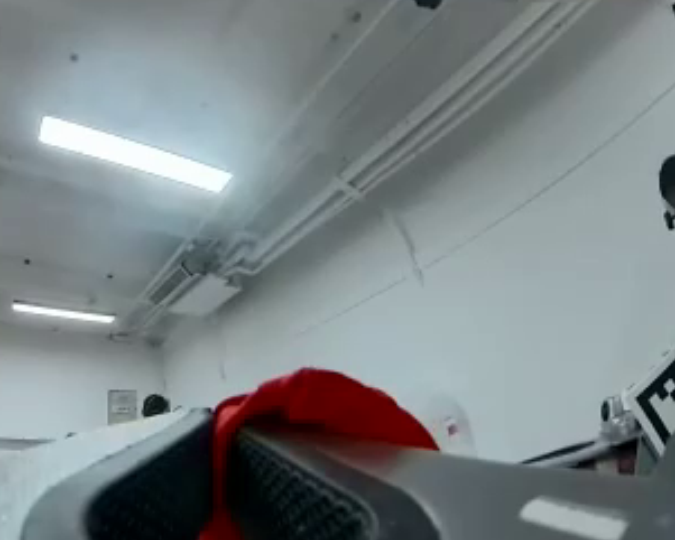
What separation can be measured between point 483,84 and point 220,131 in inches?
80.82

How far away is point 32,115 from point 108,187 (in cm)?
92.0

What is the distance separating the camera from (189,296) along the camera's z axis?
11.619 ft

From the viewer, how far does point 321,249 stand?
10.904 ft

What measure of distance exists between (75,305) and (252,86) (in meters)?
3.643

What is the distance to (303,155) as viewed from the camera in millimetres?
2957

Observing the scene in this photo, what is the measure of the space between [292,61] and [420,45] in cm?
106.0

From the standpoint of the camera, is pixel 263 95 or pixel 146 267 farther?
pixel 146 267

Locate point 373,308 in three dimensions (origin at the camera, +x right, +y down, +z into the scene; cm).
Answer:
(29.4, 30.8, 285.2)

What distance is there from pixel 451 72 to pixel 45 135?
3.241m

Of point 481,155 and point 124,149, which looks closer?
point 124,149

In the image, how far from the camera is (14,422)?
2894 mm

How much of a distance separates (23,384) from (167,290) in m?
2.707

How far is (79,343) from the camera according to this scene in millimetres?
4056

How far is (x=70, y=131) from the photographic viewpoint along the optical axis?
129.5cm

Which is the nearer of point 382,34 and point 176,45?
point 176,45

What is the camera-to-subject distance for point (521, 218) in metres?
2.262

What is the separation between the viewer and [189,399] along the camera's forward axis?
4.272 metres

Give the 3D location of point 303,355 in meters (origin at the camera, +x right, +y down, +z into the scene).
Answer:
(-0.294, 0.808, 3.198)

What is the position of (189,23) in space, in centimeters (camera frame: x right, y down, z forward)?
(-89.5, -171.4, 182.0)

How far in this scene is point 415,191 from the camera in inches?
109.57

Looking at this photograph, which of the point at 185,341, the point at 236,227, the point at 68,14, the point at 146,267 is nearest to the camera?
the point at 68,14

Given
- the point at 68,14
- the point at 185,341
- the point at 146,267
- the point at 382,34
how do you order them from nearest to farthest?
the point at 68,14 → the point at 382,34 → the point at 146,267 → the point at 185,341
